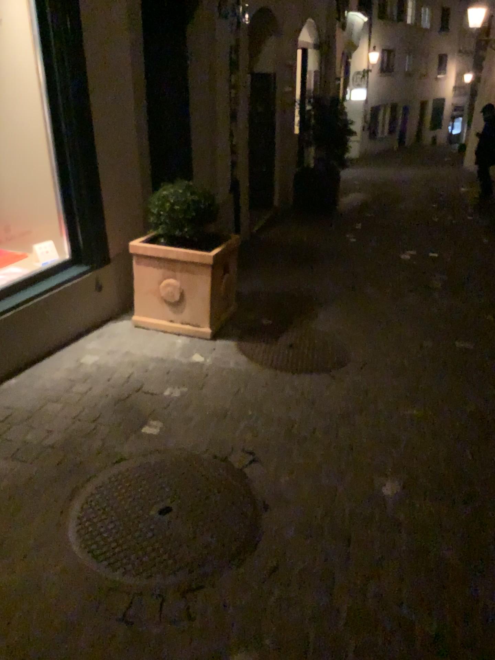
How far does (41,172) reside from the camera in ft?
11.7

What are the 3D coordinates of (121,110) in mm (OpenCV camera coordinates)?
(-832, -1408, 3676)

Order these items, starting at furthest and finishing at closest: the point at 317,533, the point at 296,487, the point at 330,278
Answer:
the point at 330,278, the point at 296,487, the point at 317,533

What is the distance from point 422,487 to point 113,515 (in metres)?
1.19

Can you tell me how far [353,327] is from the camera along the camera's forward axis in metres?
3.77

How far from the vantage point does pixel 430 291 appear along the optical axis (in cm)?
458

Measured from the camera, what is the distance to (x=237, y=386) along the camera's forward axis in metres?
2.92

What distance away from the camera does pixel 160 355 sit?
10.5 feet

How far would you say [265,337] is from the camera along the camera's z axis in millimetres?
3537

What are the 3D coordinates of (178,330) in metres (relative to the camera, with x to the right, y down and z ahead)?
(-0.43, 0.05, 3.48)

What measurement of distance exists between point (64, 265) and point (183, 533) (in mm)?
2095

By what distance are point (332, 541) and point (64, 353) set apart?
1963 mm

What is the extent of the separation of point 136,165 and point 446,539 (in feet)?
10.4

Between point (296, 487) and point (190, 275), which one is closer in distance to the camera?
point (296, 487)

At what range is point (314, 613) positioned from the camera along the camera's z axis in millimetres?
1623

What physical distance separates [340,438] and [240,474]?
525mm

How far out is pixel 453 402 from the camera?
283 cm

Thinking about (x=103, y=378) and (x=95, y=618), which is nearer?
(x=95, y=618)

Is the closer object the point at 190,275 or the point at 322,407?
the point at 322,407

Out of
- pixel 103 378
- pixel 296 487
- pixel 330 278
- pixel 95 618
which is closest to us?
pixel 95 618

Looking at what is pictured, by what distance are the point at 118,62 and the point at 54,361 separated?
1956mm

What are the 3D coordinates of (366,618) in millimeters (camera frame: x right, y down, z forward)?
(347, 858, 1604)

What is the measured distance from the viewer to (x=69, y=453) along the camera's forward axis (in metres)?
2.32
